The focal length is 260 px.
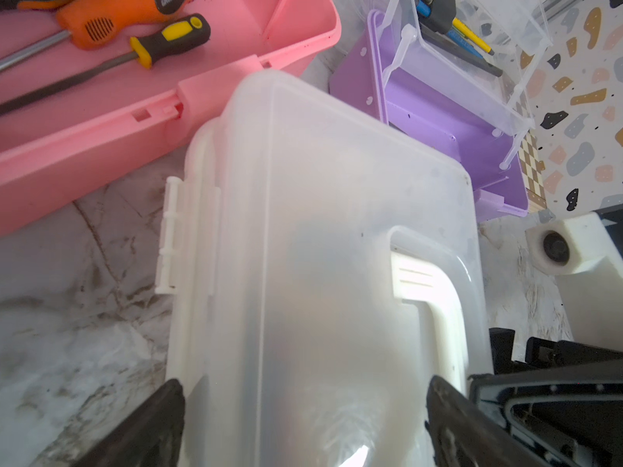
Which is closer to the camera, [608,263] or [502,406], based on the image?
[502,406]

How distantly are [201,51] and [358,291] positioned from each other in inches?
8.67

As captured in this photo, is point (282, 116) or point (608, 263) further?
point (608, 263)

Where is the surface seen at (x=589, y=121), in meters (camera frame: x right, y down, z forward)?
(0.574, -0.216, 0.562)

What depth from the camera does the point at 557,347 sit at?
0.526 feet

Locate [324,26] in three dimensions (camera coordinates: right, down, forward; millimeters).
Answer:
(10, -150, 210)

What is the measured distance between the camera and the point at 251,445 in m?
0.081

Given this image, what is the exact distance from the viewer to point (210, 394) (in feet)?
0.265

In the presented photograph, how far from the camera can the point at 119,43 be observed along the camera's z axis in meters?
0.183

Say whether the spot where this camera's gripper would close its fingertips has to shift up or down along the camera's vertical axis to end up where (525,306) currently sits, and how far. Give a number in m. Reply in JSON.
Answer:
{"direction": "down", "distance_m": 0.067}

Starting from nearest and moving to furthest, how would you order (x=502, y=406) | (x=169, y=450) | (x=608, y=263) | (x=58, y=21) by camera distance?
(x=169, y=450) < (x=502, y=406) < (x=608, y=263) < (x=58, y=21)

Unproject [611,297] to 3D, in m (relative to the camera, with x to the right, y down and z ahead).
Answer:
(0.160, 0.032, 0.142)

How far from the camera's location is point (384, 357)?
115 millimetres

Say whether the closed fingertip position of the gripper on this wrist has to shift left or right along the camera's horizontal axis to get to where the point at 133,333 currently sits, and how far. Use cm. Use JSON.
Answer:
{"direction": "left", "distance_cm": 10.6}

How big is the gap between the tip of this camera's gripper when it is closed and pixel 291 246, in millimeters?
50

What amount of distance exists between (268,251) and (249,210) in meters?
0.016

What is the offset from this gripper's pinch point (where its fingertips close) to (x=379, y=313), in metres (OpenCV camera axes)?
(0.032, -0.020, 0.024)

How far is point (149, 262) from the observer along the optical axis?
0.166 metres

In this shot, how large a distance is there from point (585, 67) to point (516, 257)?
421mm

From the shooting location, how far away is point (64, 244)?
0.146 meters

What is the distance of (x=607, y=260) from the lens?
0.465ft

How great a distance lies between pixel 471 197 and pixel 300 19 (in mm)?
187

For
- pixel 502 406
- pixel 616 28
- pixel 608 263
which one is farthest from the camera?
pixel 616 28

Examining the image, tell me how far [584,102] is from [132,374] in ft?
2.822

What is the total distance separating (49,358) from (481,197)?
33.4cm

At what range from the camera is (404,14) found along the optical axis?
22.5cm
